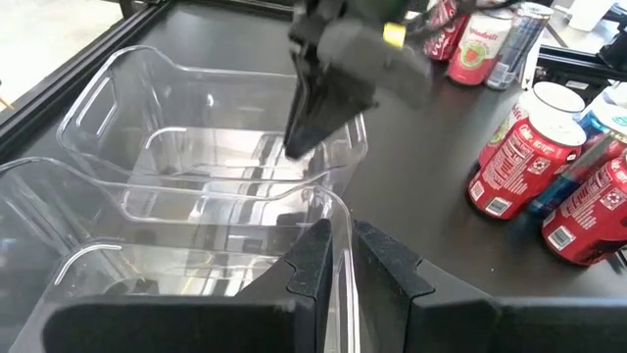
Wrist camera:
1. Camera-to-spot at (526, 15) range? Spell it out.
fifty-three centimetres
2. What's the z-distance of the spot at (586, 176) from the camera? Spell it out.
thirty-five centimetres
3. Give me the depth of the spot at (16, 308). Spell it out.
twenty-five centimetres
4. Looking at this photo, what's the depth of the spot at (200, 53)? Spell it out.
fifty-five centimetres
